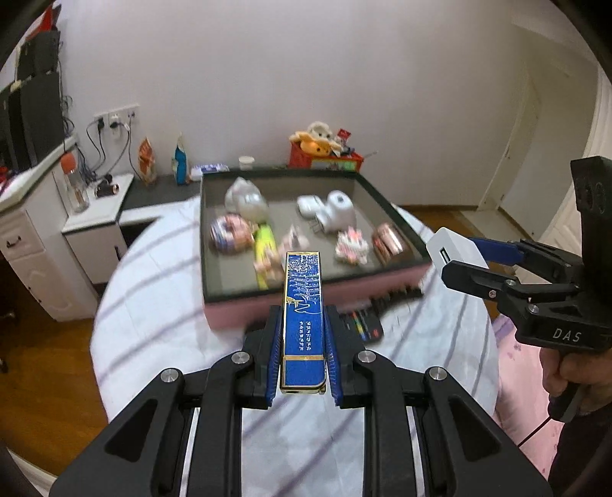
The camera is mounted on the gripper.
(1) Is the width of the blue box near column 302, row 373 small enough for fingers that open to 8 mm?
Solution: no
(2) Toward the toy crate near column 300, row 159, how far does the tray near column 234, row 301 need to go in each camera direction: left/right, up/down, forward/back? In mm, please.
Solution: right: 60, then up: 481, then forward: 867
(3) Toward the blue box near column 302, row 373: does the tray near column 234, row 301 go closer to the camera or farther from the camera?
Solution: closer
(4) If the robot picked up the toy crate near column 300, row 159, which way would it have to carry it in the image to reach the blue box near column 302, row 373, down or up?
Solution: down
